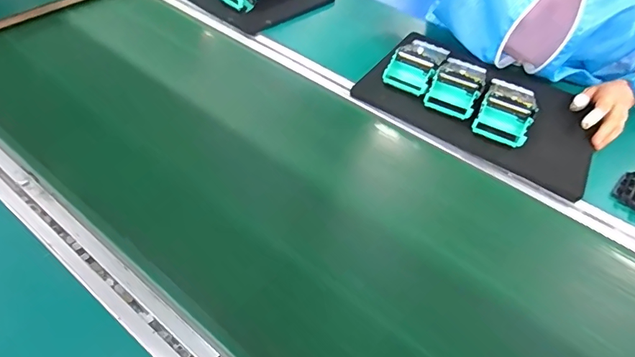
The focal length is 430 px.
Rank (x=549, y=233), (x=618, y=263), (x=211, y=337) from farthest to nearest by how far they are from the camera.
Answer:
(x=549, y=233)
(x=618, y=263)
(x=211, y=337)

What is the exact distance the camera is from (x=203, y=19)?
782mm

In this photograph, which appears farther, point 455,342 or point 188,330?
point 455,342

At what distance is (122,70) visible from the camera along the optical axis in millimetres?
645

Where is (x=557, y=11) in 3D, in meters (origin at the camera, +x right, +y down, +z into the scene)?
(0.393, -0.277, 0.724)

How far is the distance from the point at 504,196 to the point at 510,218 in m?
0.04

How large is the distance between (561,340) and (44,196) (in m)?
0.69

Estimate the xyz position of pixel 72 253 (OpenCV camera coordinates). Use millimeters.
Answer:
(-263, 81, 441)

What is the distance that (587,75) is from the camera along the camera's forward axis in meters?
0.75

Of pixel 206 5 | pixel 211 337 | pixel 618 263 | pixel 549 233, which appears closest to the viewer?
pixel 211 337

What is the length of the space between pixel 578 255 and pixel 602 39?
0.35 meters

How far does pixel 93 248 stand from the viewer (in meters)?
0.45

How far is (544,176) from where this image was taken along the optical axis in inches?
23.64

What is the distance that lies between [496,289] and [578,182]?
201 millimetres

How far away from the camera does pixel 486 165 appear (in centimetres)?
62.9

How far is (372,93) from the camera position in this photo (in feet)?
2.20

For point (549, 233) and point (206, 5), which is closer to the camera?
point (549, 233)

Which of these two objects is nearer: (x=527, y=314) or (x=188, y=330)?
(x=188, y=330)

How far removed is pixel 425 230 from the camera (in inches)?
29.79

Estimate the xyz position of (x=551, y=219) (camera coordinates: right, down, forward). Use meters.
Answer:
(0.352, 0.062, 0.667)

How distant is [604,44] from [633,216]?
0.30m

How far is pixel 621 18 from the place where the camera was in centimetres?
67.0

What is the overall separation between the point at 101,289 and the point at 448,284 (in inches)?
20.85
